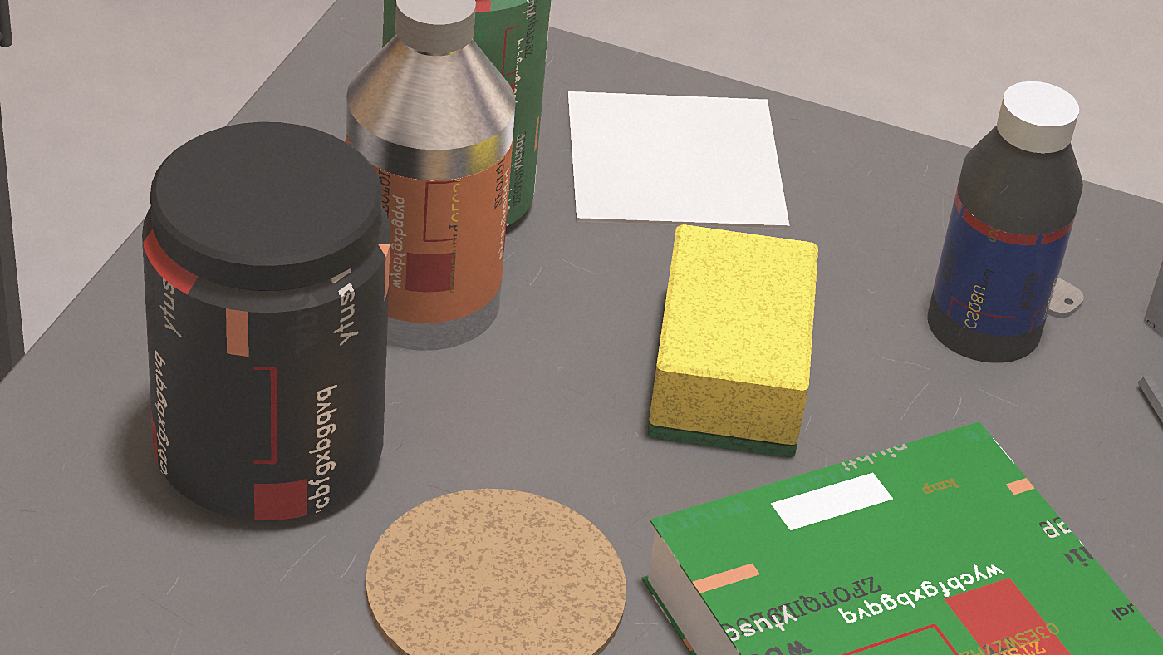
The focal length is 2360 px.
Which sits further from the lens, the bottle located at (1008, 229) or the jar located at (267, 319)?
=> As for the jar located at (267, 319) and the bottle located at (1008, 229), the farther away is the bottle.
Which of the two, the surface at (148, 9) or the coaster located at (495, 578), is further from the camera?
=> Of the surface at (148, 9) and the coaster located at (495, 578), the one sitting further away is the surface at (148, 9).
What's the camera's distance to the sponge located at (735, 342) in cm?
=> The sponge located at (735, 342) appears at a camera distance of 92.4 cm.
